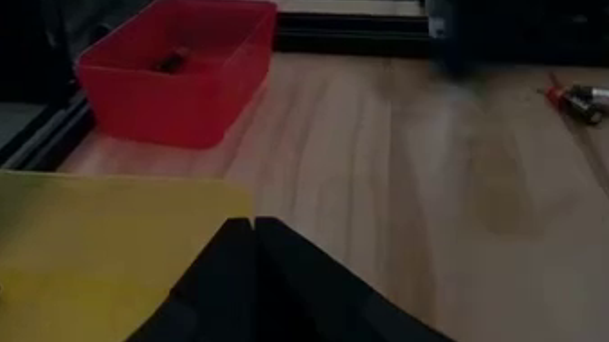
Depth estimate for the spot at x=422, y=177, please.
(A) 43.6 centimeters
(B) 13.1 centimeters
(C) 23.9 centimeters
(A)
How far are the spot at x=238, y=260 and the spot at x=422, y=177 from each other?
(A) 36.2 centimeters
(B) 59.7 centimeters
(A)
In this image, is the spot at x=238, y=260 over 20 centimeters away from the camera?
(A) No
(B) Yes
(A)
If I'm looking through this camera, how far away is the spot at x=2, y=278?
(A) 32.8 centimeters
(B) 19.1 centimeters
(A)
